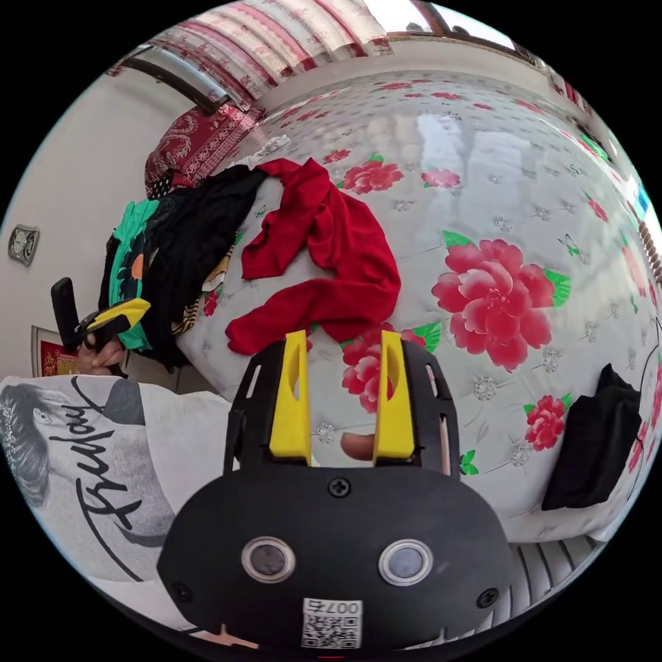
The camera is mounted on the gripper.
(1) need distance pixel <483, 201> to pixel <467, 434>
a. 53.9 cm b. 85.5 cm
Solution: a
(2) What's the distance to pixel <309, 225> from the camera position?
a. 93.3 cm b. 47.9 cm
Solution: b
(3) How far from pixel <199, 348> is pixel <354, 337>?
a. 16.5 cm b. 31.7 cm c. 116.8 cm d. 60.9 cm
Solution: d
